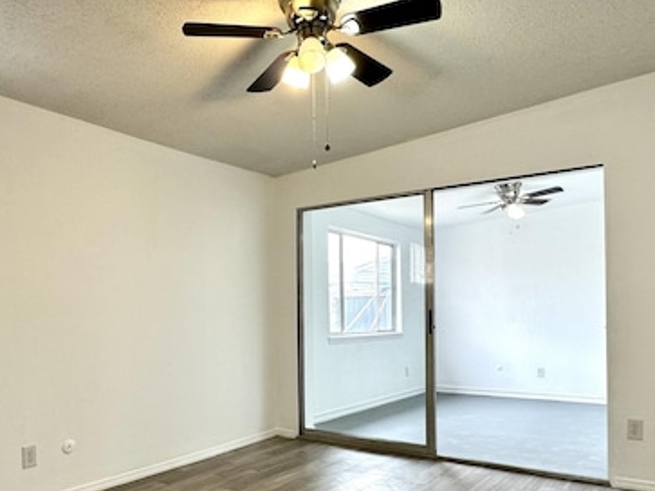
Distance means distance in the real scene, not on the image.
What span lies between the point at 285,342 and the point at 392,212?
160 centimetres

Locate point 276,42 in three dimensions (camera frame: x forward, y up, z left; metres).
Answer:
(2.77, 1.02, 0.27)

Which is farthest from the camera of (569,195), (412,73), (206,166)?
(569,195)

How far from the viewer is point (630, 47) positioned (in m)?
3.15

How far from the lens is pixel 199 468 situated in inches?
151

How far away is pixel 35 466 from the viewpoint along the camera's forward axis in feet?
9.88

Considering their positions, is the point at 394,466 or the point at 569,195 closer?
the point at 394,466

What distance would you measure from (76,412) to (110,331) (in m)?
0.60

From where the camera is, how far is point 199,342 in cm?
424

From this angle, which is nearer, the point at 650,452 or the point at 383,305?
the point at 650,452

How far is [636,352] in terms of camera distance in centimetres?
339

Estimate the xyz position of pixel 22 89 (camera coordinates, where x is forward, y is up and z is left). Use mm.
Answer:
(3095, 907, 1811)

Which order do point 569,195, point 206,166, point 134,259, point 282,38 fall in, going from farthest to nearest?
point 569,195 > point 206,166 > point 134,259 > point 282,38

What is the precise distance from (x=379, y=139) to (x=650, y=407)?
2726 millimetres

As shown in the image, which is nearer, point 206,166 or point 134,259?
point 134,259

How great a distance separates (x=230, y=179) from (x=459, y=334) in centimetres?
353

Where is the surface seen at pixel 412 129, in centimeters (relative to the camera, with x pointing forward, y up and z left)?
(418, 88, -65)

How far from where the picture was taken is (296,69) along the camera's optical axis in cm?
237

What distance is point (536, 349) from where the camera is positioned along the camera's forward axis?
21.9 ft

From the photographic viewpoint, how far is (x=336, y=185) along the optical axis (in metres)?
4.86

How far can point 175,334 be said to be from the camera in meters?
4.05

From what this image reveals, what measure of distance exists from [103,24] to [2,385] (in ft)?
6.93

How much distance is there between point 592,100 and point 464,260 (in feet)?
11.4
